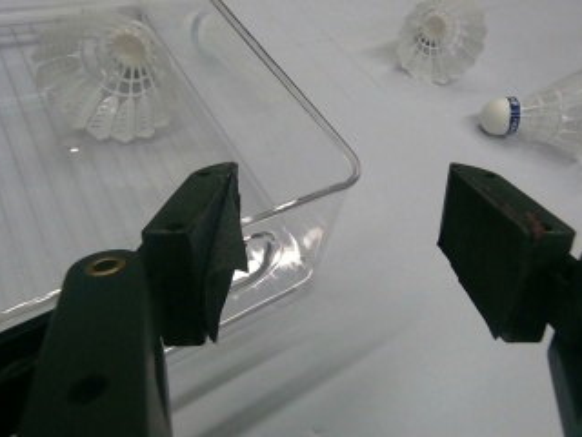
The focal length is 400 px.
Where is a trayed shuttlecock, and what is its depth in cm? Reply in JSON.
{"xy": [104, 71], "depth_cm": 22.4}
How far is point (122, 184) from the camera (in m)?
0.199
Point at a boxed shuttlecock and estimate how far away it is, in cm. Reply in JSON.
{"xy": [108, 95], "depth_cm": 22.1}
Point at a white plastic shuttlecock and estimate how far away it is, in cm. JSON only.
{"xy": [442, 31], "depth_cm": 30.0}
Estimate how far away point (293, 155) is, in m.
0.235
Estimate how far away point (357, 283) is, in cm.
19.3
